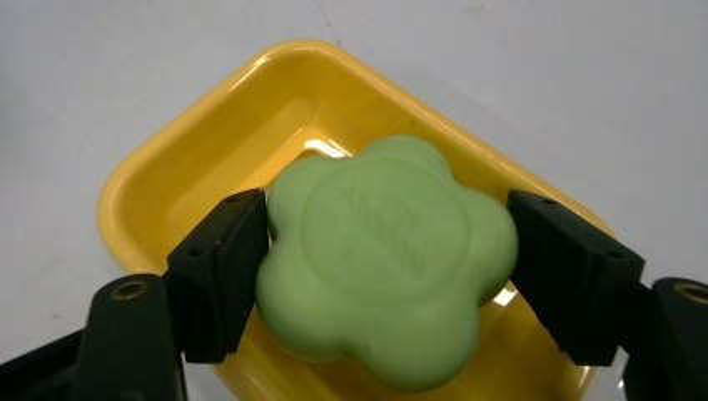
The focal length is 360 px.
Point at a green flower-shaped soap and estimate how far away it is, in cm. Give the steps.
Pixel: (391, 256)
Edge pixels: (271, 221), (496, 291)
Apparent span = √((496 − 271)² + (291 − 221)²) = 236 px
Physical span ≈ 5.1 cm
Distance = focal length × physical span / apparent span = 360 × 5.1 / 236 = 7.8 cm
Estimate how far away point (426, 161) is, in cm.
8.4
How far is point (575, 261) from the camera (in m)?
0.069
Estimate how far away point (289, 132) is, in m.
0.138
